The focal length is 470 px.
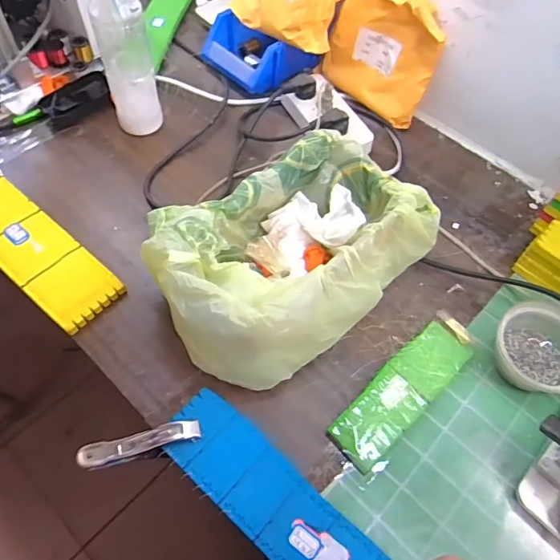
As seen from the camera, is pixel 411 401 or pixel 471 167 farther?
pixel 471 167

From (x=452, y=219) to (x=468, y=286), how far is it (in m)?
0.102

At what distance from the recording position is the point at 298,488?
41.8cm

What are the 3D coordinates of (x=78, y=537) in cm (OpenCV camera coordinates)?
(-42.0, 53.6, 97.2)

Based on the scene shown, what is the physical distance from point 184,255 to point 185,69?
0.441m

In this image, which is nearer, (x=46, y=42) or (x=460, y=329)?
(x=460, y=329)

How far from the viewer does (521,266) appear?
1.872ft

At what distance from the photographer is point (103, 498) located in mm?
995

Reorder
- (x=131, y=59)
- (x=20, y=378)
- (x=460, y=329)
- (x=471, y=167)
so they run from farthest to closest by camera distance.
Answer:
(x=20, y=378) → (x=471, y=167) → (x=131, y=59) → (x=460, y=329)

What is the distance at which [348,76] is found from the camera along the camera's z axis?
0.720m

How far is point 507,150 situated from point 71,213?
23.57 inches

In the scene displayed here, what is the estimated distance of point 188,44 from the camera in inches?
31.35

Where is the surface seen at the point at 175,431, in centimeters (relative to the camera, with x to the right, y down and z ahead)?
(-9.8, 14.2, 43.9)

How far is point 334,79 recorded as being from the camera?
73.8 centimetres

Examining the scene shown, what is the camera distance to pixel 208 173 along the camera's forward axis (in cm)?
63.5

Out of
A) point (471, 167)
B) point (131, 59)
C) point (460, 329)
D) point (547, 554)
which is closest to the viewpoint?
point (547, 554)

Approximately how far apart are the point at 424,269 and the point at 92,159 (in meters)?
0.473

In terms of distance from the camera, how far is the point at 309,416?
473mm

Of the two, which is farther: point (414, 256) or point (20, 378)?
point (20, 378)

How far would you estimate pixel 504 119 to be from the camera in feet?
2.099

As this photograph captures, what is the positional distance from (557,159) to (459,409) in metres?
0.363

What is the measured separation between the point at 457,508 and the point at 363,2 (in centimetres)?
63.3

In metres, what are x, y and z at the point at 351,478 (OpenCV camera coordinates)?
(0.068, 0.190, 0.448)
